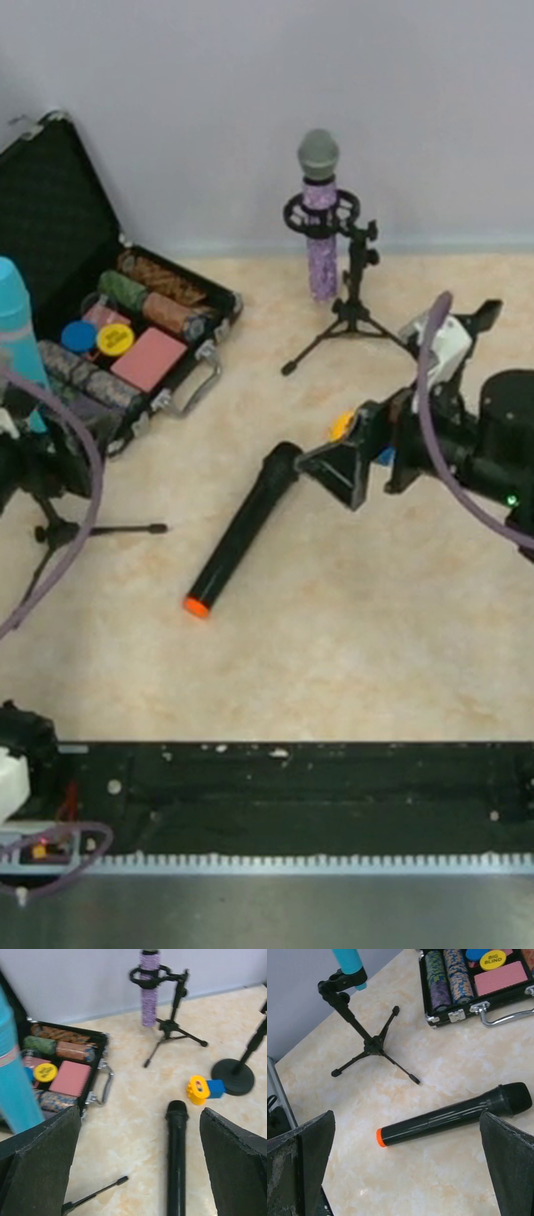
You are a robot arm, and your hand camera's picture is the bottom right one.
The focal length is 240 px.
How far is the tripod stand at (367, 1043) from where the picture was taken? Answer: 49.0 cm.
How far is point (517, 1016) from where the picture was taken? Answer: 41.1 cm.
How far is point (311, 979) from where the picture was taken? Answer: 64.6 cm.
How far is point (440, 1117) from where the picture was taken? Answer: 36.1 cm.
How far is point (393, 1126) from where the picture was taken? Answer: 39.4 cm.
